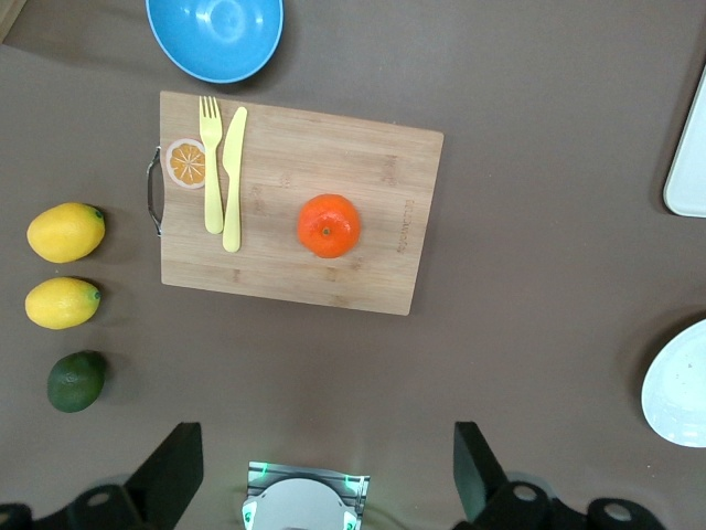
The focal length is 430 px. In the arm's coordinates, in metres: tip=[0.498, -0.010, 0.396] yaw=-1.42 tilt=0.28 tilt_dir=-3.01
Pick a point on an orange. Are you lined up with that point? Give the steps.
Orange: at (329, 221)
Going straight down, the gripper lands at: (347, 216)
Offset right in the picture ≈ -0.021 m
Offset up in the picture ≈ -0.003 m
Picture right, in the arm's axes = (cos(yaw), sin(yaw)) = (cos(-1.42), sin(-1.42)) = (0.150, -0.989)
Picture up, in the arm's axes = (-sin(yaw), cos(yaw)) = (0.989, 0.150)
Move = offset right × picture right + offset up × picture up = -0.021 × (0.150, -0.989) + (-0.003) × (0.989, 0.150) = (-0.006, 0.020) m
Target = tip + move = (0.498, -0.010) + (-0.006, 0.020) = (0.492, 0.010) m
Distance to move = √((-0.006)² + 0.020²) = 0.021 m
Lined up (within 0.02 m)? 0.021 ≥ 0.02, so no
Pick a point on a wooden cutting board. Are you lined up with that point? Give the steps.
Wooden cutting board: at (302, 155)
Going straight down, the gripper lands at: (347, 216)
Offset right in the picture ≈ -0.053 m
Offset up in the picture ≈ 0.063 m
Picture right, in the arm's axes = (cos(yaw), sin(yaw)) = (cos(-1.42), sin(-1.42)) = (0.150, -0.989)
Picture up, in the arm's axes = (-sin(yaw), cos(yaw)) = (0.989, 0.150)
Move = offset right × picture right + offset up × picture up = -0.053 × (0.150, -0.989) + 0.063 × (0.989, 0.150) = (0.054, 0.062) m
Target = tip + move = (0.498, -0.010) + (0.054, 0.062) = (0.552, 0.052) m
Distance to move = √(0.054² + 0.062²) = 0.082 m
Lined up (within 0.02 m)? 0.082 ≥ 0.02, so no
